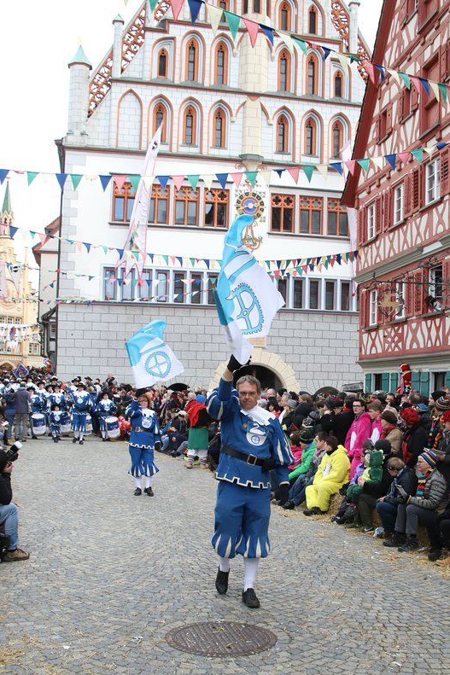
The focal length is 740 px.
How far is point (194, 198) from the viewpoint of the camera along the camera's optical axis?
34.5 m

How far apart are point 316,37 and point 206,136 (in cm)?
694

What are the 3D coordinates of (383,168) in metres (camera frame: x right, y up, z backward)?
(5.27, 5.59, -24.85)

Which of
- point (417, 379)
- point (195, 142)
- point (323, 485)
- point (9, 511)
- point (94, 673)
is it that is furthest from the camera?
point (195, 142)

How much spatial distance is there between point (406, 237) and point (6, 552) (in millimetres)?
17378

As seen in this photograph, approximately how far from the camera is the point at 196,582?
24.5 feet

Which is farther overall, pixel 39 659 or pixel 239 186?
pixel 239 186

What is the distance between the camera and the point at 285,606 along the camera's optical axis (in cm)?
670

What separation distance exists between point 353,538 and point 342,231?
27.0 meters

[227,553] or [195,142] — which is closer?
[227,553]

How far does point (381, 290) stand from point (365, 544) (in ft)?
46.3

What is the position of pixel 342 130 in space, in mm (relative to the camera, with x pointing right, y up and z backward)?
(5619, 9841, -35858)

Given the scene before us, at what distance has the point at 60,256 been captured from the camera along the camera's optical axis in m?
33.7

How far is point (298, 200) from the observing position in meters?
35.5

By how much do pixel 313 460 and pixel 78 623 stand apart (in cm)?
762

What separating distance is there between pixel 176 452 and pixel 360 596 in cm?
1605

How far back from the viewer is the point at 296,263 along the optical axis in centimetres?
3384

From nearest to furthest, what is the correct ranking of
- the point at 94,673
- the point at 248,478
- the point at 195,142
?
1. the point at 94,673
2. the point at 248,478
3. the point at 195,142

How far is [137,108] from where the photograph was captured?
33787 millimetres

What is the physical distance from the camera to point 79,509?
11.7 meters

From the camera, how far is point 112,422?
2658 centimetres

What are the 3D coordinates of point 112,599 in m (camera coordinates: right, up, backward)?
(-1.04, -2.42, -6.74)

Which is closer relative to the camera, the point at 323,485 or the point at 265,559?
the point at 265,559
